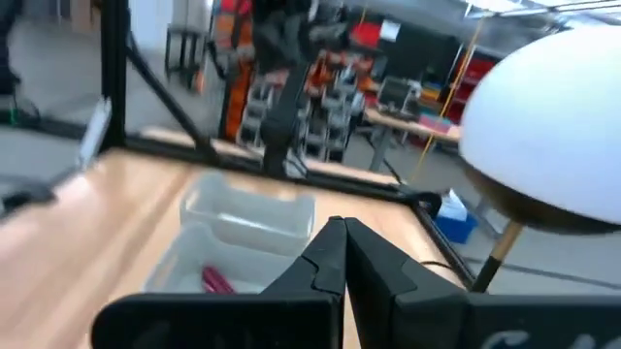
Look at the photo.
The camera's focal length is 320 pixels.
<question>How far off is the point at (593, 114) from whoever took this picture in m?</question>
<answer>0.244</answer>
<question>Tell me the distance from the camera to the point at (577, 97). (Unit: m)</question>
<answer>0.249</answer>
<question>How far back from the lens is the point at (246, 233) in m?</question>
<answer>0.435</answer>
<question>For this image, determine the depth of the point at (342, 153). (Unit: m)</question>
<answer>2.516</answer>
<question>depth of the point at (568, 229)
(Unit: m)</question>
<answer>0.291</answer>
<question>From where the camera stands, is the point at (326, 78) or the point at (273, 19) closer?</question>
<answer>point at (273, 19)</answer>
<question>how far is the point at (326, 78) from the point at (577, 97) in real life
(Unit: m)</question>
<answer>2.067</answer>
